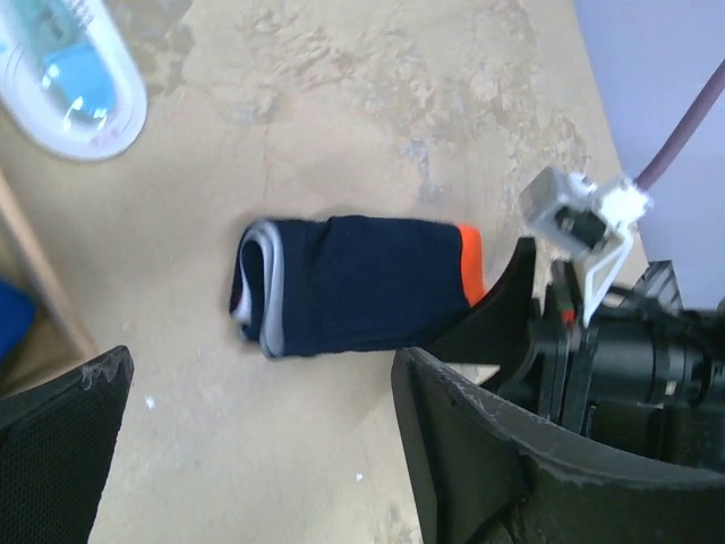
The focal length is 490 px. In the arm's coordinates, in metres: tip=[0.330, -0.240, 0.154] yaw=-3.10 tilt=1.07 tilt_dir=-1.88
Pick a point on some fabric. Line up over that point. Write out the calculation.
Fabric: at (355, 282)
Spot straight below the gripper: (144, 351)
Offset right in the picture ≈ 0.132 m
Offset up in the picture ≈ 0.046 m
Picture right, in the arm's axes = (cos(yaw), sin(yaw)) = (cos(-3.10), sin(-3.10)) = (-0.999, -0.042)
Picture up, in the arm's axes = (-sin(yaw), cos(yaw)) = (0.042, -0.999)
Move = offset right × picture right + offset up × picture up = 0.132 × (-0.999, -0.042) + 0.046 × (0.042, -0.999) = (-0.130, -0.051) m
Target = tip + move = (0.330, -0.240) + (-0.130, -0.051) = (0.200, -0.291) m
Distance to move = √((-0.130)² + (-0.051)²) = 0.140 m
Already lined up (within 0.02 m)? 0.140 ≥ 0.02, so no
